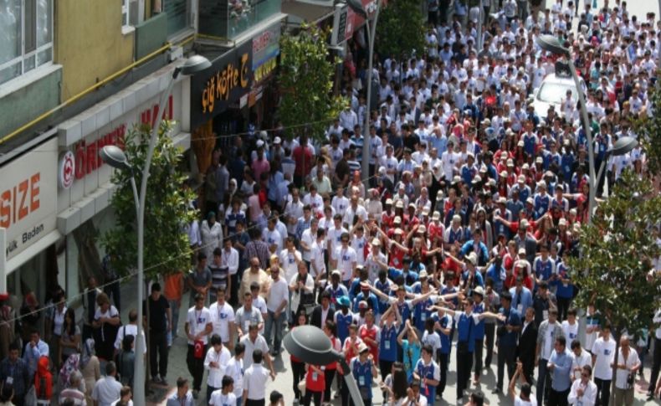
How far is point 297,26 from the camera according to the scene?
121ft

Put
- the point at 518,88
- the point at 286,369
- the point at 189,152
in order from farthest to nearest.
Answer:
the point at 518,88 > the point at 189,152 > the point at 286,369

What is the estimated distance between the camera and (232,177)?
3158 centimetres

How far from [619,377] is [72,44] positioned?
972 centimetres

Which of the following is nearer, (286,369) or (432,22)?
(286,369)

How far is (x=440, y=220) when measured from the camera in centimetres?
2966

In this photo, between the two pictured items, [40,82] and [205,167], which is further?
[205,167]

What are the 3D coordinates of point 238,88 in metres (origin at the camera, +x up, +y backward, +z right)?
(2.26, -32.25, -1.82)

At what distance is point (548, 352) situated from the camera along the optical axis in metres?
24.0

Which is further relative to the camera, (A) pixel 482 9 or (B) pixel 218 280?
(A) pixel 482 9

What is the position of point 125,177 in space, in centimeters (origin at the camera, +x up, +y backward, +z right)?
(38, -2392, -301)

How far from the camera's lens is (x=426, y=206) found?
29578mm

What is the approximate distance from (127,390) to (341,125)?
16.3 m

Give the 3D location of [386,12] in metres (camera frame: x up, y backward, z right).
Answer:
(4.98, -42.62, 1.47)

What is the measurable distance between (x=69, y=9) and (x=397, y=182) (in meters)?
9.37

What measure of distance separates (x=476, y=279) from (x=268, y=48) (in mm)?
9614

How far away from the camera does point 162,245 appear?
940 inches

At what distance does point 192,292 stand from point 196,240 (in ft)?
2.94

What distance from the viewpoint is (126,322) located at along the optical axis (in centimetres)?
2662

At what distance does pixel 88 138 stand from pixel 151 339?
3.49 meters

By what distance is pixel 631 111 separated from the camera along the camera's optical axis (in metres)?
39.8

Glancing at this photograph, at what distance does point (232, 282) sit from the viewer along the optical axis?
27.3 metres

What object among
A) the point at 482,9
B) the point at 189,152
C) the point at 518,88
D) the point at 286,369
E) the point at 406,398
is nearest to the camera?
the point at 406,398
